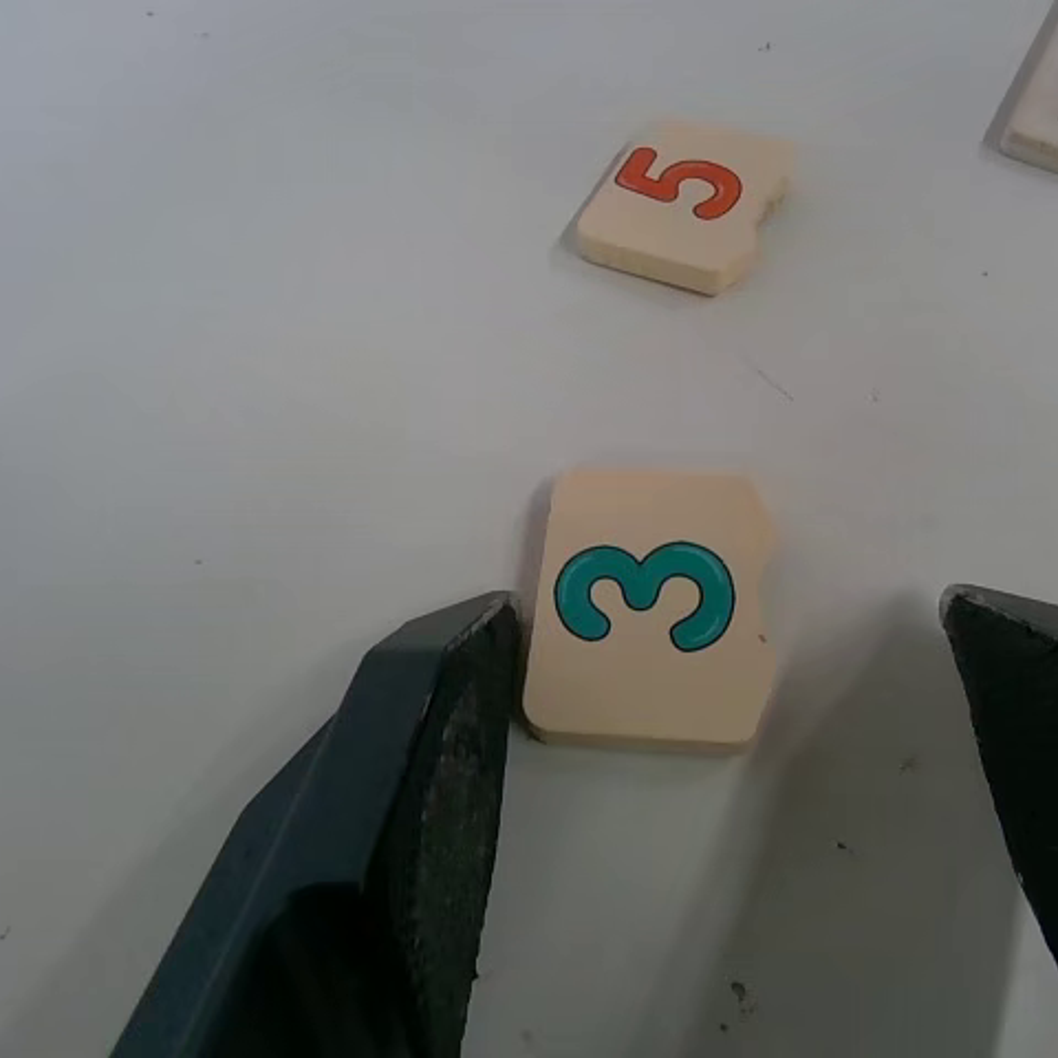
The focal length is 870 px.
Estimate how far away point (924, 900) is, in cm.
8.8
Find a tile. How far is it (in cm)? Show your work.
Position in the image: (649, 649)
Edge pixels: (536, 602), (761, 615)
Apparent size = sqrt((761 - 536)^2 + (615 - 602)^2) = 225 px
True size ≈ 2.6 cm
Distance from the camera = focal length * true size / apparent size = 870 * 2.6 / 225 = 10.1 cm
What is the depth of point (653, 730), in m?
0.094
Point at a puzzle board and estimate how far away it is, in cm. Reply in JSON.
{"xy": [1045, 133], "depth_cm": 15.7}
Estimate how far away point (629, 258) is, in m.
0.133
